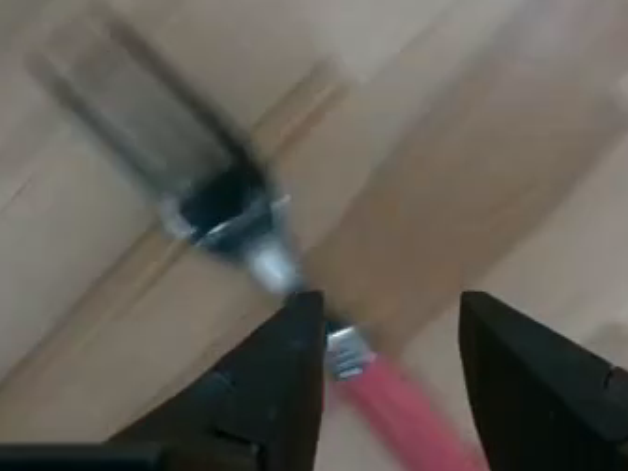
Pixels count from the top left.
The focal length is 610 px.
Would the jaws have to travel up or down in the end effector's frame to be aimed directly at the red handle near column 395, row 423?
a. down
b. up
a
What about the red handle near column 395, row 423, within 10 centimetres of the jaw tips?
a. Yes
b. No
a
